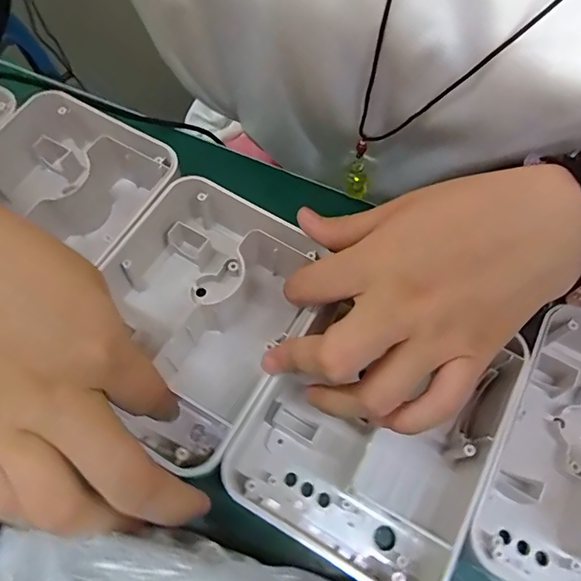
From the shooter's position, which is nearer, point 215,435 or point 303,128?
point 215,435

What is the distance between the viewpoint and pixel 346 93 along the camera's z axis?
0.228 m

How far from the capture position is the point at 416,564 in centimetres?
21.2

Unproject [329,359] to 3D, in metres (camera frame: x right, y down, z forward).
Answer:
(0.014, 0.025, 0.174)

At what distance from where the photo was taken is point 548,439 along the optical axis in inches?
9.29

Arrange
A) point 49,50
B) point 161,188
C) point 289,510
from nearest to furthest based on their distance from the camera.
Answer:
point 289,510, point 161,188, point 49,50

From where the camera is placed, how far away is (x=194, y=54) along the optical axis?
26.1 cm

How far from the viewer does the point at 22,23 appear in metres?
0.849

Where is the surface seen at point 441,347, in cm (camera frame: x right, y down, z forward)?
(6.0, 2.2, 18.8)

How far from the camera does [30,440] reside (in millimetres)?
144

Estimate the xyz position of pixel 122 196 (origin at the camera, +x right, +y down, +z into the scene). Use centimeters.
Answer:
(-10.1, -5.7, 28.5)

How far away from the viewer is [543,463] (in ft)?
0.757

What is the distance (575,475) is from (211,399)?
18.0 centimetres

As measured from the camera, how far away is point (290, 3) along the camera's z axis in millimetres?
194

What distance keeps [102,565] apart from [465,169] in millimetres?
226

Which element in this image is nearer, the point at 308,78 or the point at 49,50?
the point at 308,78

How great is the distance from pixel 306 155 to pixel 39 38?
2.872ft

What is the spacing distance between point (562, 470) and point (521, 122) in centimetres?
16.3

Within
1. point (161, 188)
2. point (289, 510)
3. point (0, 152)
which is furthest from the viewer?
point (0, 152)

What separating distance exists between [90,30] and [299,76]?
111.7 cm

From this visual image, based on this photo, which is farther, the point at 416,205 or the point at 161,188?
the point at 161,188

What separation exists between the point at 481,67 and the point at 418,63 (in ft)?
0.087

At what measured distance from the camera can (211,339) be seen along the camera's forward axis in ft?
0.830
